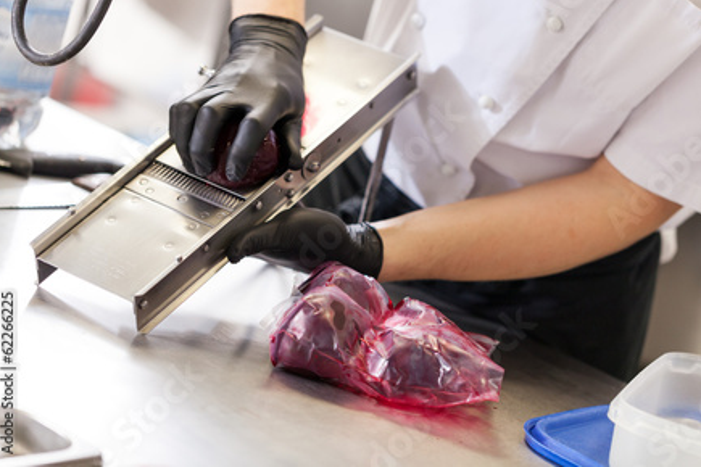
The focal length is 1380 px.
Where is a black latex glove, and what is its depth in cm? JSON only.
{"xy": [247, 97], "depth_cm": 111.4}
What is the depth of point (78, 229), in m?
1.098
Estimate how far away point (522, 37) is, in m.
1.287
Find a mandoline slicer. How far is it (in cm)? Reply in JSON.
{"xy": [200, 214], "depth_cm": 110.3}
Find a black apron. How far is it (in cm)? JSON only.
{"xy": [526, 306], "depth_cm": 139.1}
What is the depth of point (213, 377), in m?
1.032
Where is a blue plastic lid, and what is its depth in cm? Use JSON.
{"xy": [572, 437], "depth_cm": 111.3}
